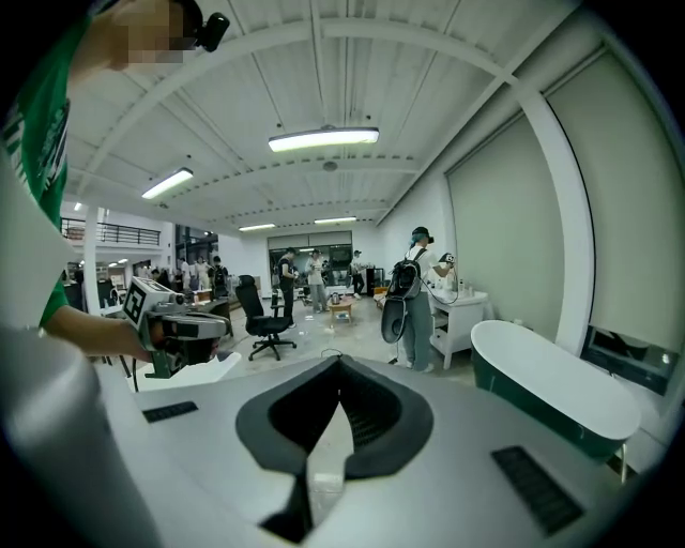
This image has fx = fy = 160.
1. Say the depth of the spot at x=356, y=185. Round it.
319 cm
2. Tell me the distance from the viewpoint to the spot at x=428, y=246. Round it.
258 cm
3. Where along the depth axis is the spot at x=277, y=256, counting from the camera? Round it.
481 cm
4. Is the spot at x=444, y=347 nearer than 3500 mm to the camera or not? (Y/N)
Y
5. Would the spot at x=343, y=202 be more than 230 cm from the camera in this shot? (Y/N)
Y
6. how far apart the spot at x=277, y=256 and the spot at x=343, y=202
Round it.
252 cm
